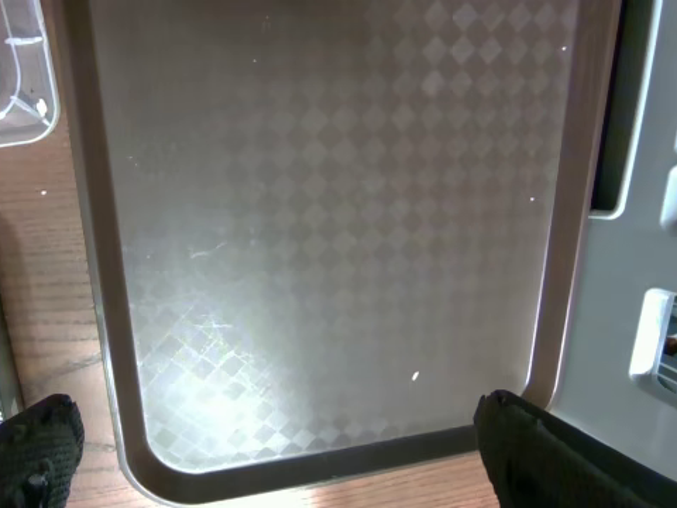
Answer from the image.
For the TCP to reach the brown tray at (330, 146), what translation is needed in the TCP frame?
Answer:
Right 1.2 in; up 0.5 in; forward 7.3 in
